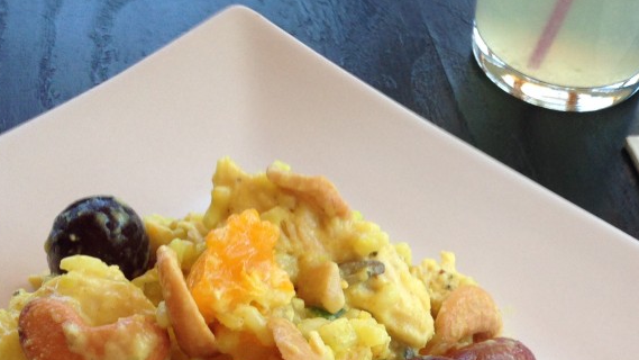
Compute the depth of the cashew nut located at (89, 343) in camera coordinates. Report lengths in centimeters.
23.0 centimeters

